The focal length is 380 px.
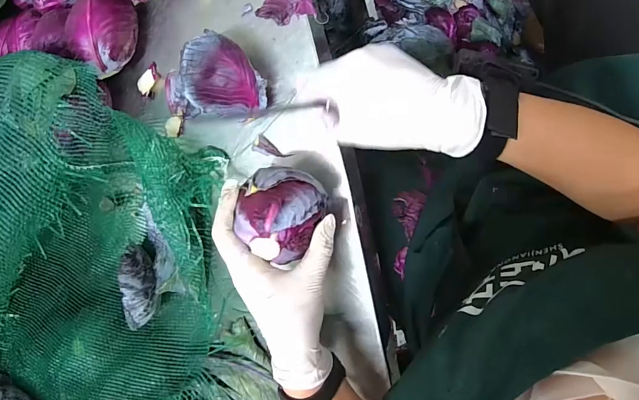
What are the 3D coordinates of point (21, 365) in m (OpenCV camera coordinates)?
(-0.461, 0.253, 0.413)

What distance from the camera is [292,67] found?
0.367m

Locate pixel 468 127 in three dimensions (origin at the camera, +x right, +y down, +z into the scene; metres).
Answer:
(0.103, -0.050, 0.247)

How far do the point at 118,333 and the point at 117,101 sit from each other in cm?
31.5

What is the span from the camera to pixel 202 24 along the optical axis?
1.314 feet

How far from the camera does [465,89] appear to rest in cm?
24.7

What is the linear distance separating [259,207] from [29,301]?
46.7 cm

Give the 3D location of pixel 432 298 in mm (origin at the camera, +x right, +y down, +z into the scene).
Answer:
(135, 117, 433)

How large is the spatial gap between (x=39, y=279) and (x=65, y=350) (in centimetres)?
13.4

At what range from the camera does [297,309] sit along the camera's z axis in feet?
0.971

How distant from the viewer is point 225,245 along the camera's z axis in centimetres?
30.5

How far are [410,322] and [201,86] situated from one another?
14.54 inches

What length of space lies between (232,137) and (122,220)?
21.5 cm

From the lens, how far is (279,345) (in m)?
0.304

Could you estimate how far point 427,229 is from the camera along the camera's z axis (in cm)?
46.0

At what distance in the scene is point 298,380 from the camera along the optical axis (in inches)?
11.95

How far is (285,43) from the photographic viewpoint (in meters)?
0.364

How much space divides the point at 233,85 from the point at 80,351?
1.333 feet
